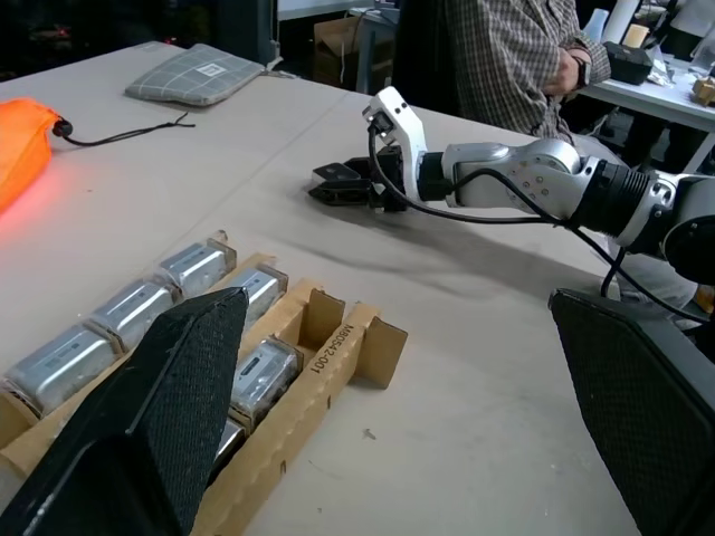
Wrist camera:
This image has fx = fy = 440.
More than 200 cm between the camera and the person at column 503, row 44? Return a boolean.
false
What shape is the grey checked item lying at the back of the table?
Roughly rectangular, with rounded corners
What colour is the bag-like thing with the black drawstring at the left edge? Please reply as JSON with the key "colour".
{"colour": "orange"}
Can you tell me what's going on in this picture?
Two black gripper fingers reach over a pale table holding a cardboard box of shiny silver packages, with a white and black robot arm across from them and someone in a checked shirt in the background.
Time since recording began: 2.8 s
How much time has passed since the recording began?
2.8 seconds have passed since the recording began.
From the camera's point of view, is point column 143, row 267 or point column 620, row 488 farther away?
My answer is point column 143, row 267.
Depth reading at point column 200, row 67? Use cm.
62.6 cm, roughly.
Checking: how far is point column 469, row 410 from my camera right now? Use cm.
I'd estimate 28.2 cm.
